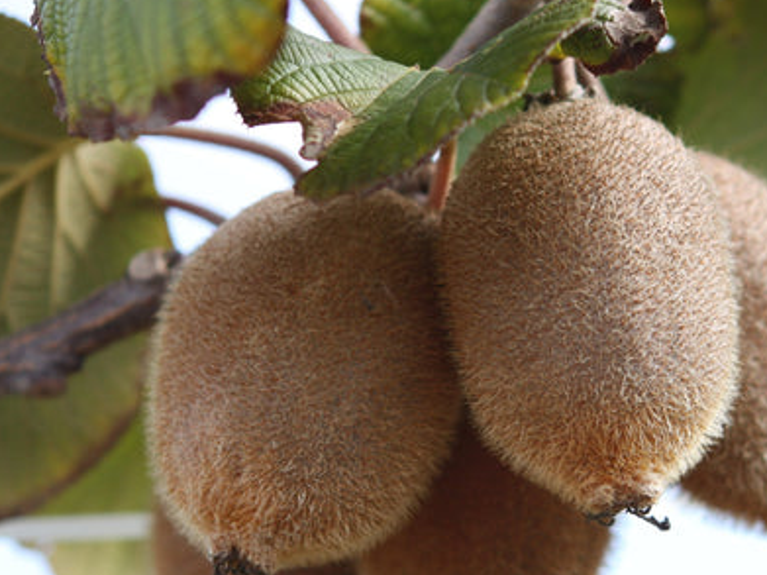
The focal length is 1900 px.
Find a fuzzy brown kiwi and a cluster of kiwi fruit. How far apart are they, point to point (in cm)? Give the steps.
Fuzzy brown kiwi: pixel (589, 303), depth ≈ 27.0 cm
Cluster of kiwi fruit: pixel (477, 415), depth ≈ 28.0 cm
Offset across the image ≈ 2.3 cm
Depth offset = 28.0 − 27.0 = 1.0 cm
Total distance = √(offset across the image² + depth offset²) = √(2.3² + 1.0²) = 2.5 cm
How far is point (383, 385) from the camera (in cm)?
28.3
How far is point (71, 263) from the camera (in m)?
0.397
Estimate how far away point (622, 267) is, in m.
0.272
